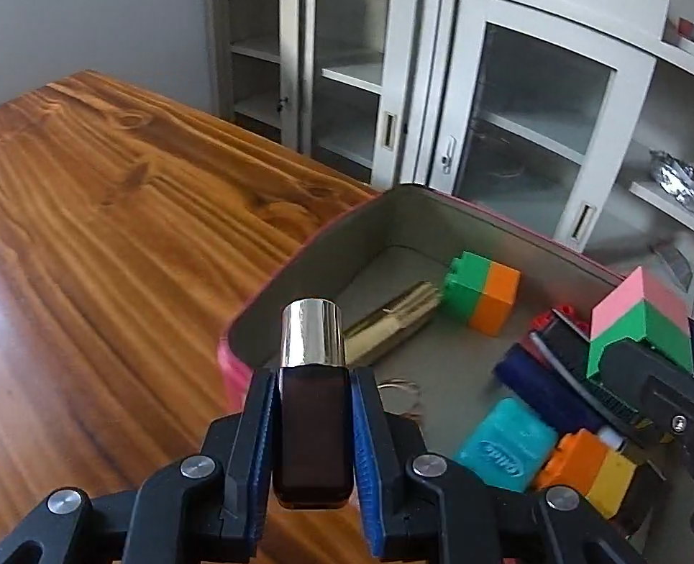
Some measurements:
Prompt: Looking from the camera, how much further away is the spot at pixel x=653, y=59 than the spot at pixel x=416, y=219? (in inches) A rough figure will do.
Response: 12 inches farther.

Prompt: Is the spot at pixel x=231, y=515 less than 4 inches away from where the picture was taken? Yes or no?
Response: Yes

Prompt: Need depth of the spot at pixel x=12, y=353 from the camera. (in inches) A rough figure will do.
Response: Approximately 9 inches.

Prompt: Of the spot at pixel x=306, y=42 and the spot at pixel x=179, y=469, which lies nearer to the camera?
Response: The spot at pixel x=179, y=469 is closer.

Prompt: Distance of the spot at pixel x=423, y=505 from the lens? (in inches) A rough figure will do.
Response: Estimated at 3 inches.

